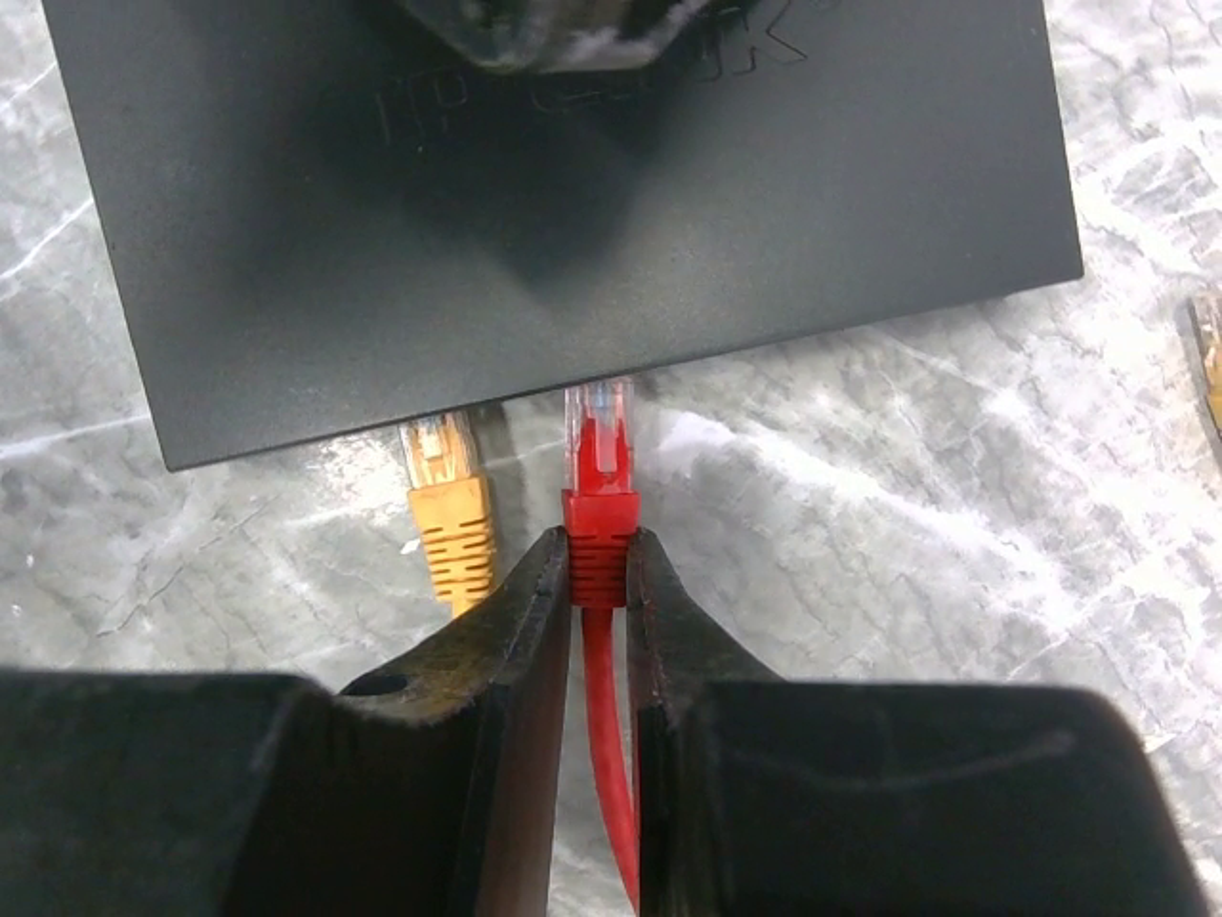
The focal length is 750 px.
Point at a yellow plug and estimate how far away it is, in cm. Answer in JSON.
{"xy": [447, 495], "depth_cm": 13.9}
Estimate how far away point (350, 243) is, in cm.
12.4
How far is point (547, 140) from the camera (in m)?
0.122
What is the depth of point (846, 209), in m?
0.125
